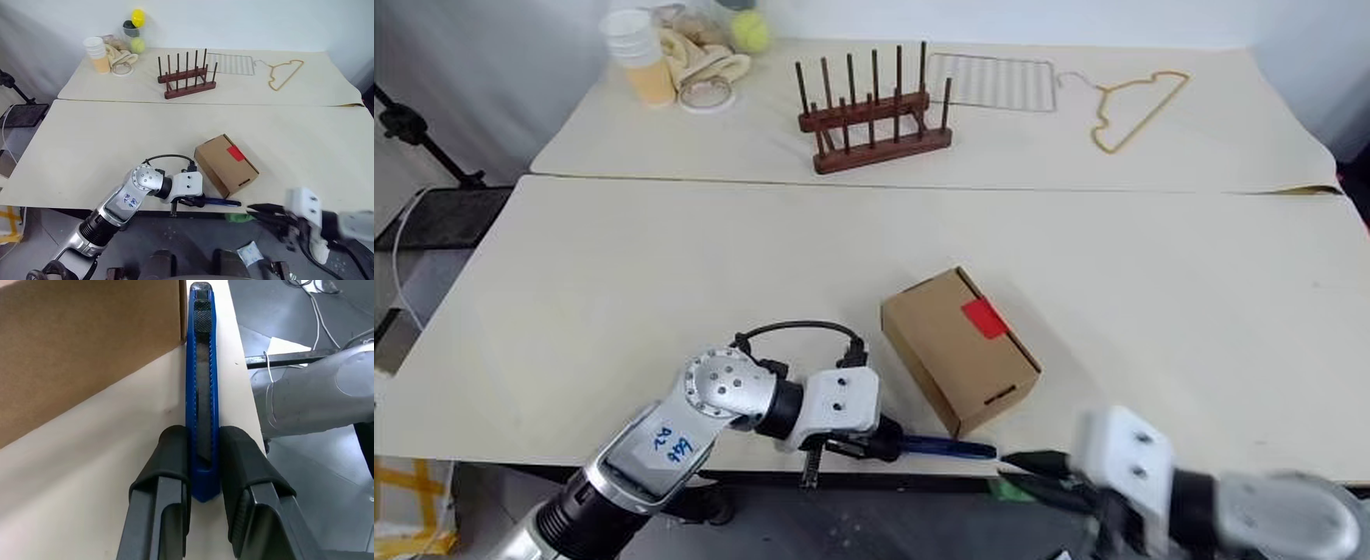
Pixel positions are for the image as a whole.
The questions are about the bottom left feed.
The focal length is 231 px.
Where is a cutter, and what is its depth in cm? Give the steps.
Location: (199, 391)
Endpoints: (186, 392), (217, 391)
Size in pixels = sqrt((217 - 186)^2 + (392 - 391)^2) = 31 px
Physical size ≈ 1.5 cm
Depth = focal length * physical size / size in pixels = 231 * 1.5 / 31 = 11.2 cm
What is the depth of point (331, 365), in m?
0.254
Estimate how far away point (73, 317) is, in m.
0.075
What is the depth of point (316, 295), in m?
1.068
